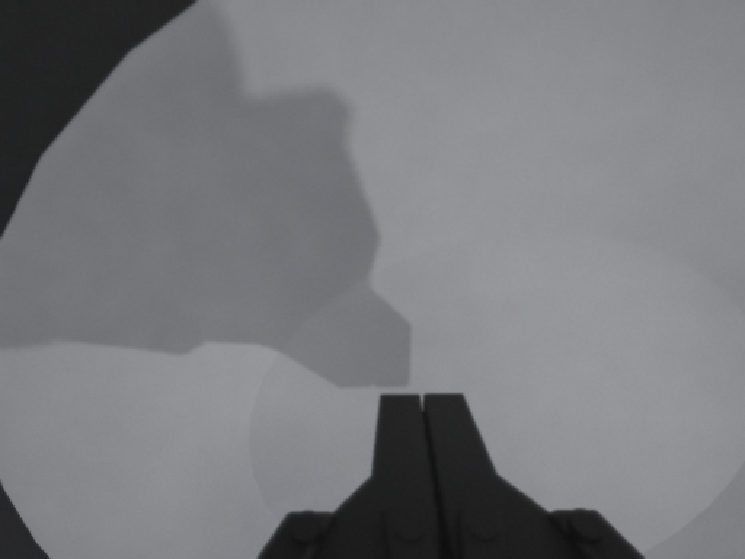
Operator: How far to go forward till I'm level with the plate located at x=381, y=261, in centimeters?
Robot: Along the gripper's pointing direction, the plate located at x=381, y=261 lies ahead of the fingertips by 1.1 cm.
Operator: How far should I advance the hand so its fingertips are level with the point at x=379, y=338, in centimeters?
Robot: The forward distance from the fingertips along the gripper's axis to the point at x=379, y=338 is 1.2 cm.
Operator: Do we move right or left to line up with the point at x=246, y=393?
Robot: Relative to the gripper, the point at x=246, y=393 is on the left.
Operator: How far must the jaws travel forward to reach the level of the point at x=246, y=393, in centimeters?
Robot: The forward distance from the fingertips along the gripper's axis to the point at x=246, y=393 is 1.1 cm.
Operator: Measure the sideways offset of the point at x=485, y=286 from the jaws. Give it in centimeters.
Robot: To be in line with the point at x=485, y=286, the fingertips should slide 1.4 cm right.
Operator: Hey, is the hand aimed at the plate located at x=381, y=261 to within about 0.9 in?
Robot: nope
